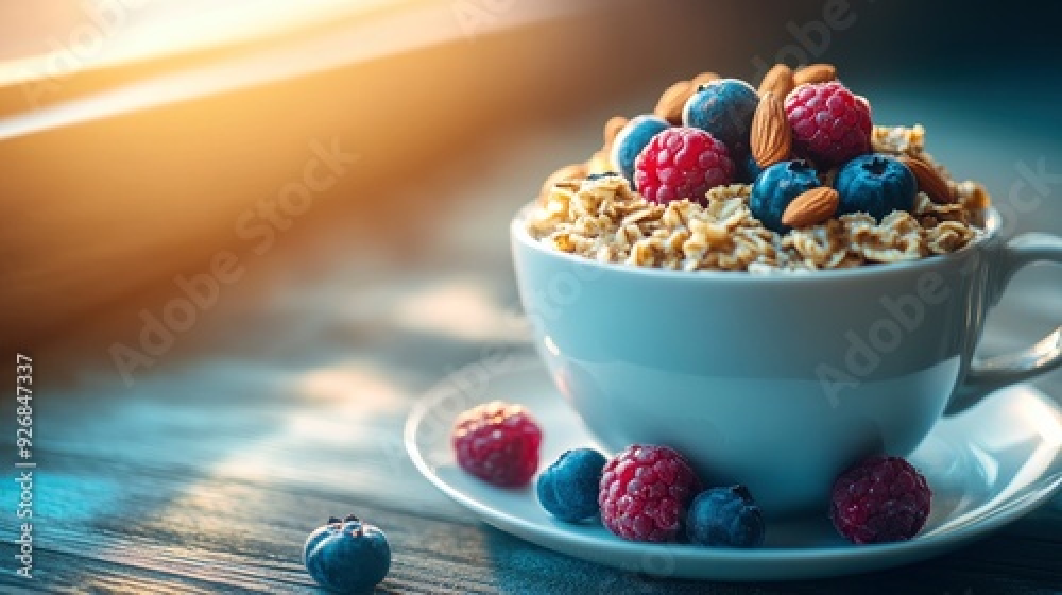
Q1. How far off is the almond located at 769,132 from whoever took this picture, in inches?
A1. 15.4

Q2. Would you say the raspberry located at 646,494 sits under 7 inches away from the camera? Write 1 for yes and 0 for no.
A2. 0

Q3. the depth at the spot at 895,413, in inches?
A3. 15.2

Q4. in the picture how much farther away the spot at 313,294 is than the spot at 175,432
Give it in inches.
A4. 4.4

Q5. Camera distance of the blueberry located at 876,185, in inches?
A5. 15.0

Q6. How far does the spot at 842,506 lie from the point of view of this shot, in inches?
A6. 14.9

